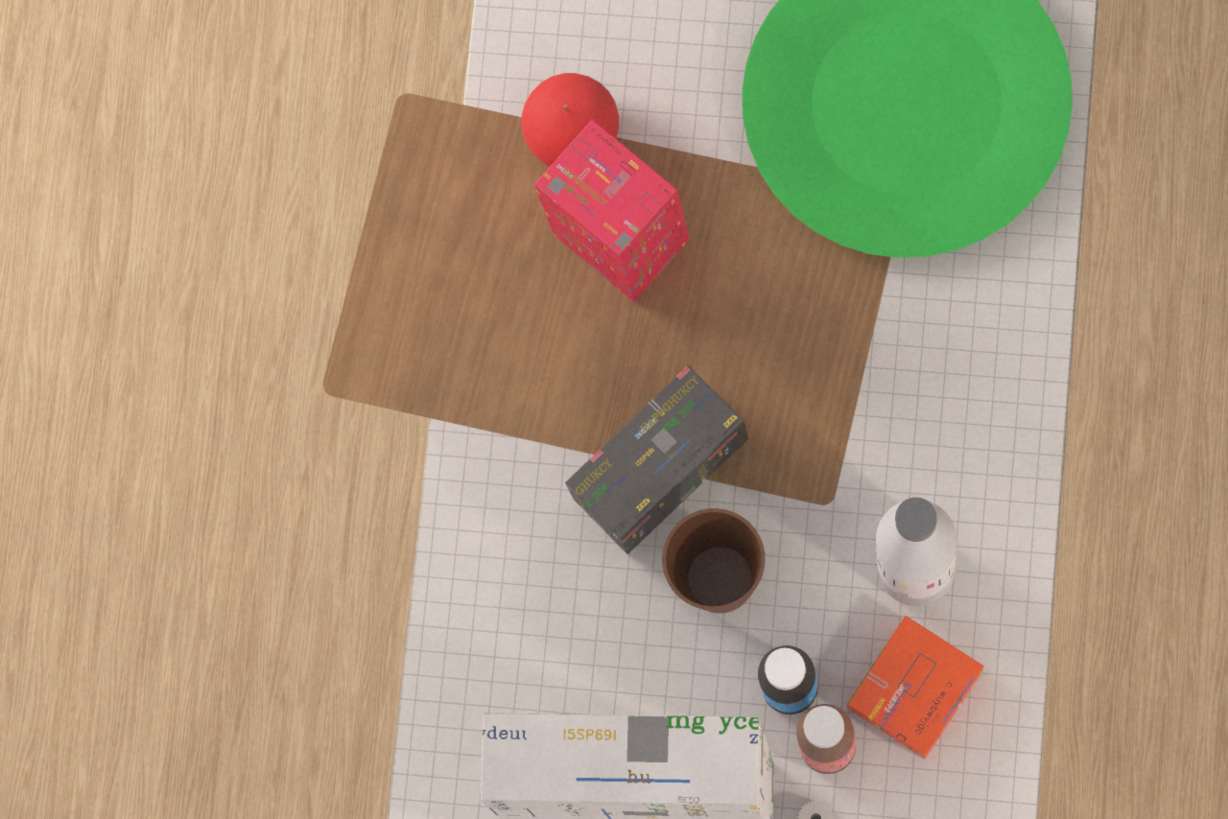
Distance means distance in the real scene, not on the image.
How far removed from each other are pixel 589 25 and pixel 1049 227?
0.41 m

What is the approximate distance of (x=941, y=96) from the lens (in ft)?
10.18

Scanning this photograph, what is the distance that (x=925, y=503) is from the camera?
2809mm

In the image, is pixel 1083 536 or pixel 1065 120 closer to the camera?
pixel 1065 120

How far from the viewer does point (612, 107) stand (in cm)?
307.1

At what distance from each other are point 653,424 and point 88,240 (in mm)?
955

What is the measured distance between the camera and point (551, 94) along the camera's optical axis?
10.040 feet

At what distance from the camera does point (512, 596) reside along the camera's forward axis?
305.3 cm

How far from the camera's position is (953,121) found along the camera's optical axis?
3097mm

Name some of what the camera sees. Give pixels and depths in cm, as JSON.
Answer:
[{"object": "box", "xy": [625, 767], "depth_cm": 272.5}, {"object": "bottle", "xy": [788, 679], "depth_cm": 291.2}]

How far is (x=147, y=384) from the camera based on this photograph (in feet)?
12.24

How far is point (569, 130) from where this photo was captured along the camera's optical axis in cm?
305.2

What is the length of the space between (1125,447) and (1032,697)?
2.245 ft

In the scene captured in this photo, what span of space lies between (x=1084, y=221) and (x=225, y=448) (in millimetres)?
846

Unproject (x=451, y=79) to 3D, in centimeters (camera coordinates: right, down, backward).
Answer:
(-15.8, -32.0, -376.8)

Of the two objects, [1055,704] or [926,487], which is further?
[1055,704]

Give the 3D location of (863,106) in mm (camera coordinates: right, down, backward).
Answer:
(200, -242, -3105)

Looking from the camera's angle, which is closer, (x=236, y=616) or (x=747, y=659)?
(x=747, y=659)
